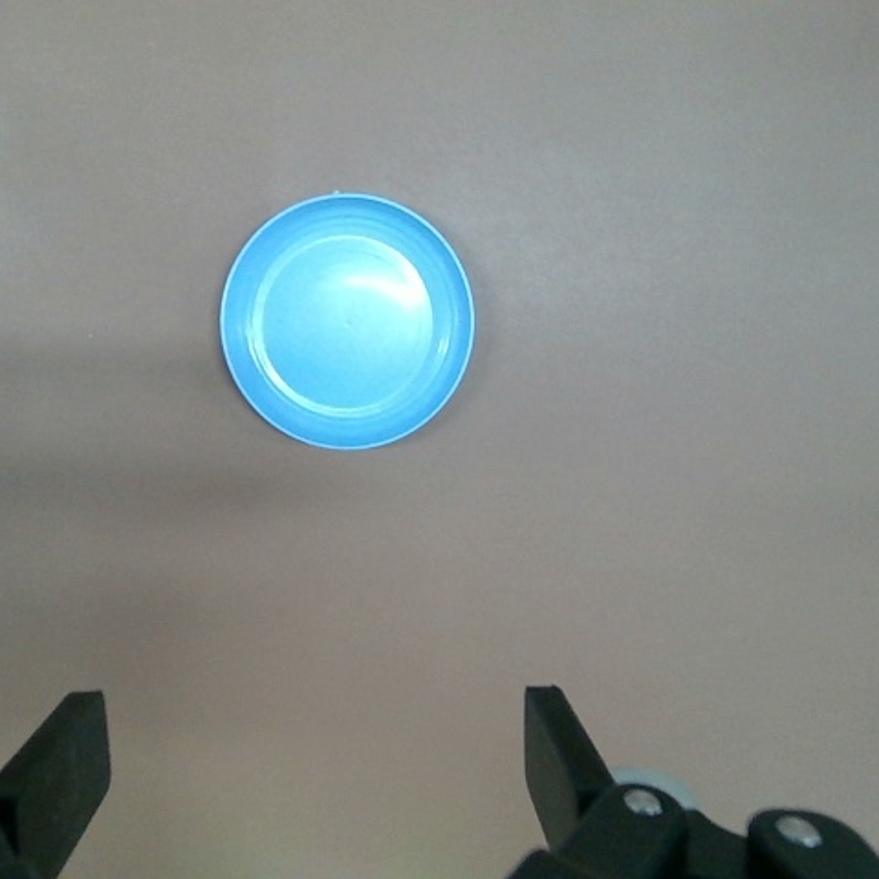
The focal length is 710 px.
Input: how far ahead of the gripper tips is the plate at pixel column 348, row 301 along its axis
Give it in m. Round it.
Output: Roughly 0.42 metres
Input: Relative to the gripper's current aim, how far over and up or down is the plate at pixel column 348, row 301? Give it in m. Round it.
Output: Right by 0.00 metres, then up by 0.12 metres
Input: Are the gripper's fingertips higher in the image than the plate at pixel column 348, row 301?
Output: No
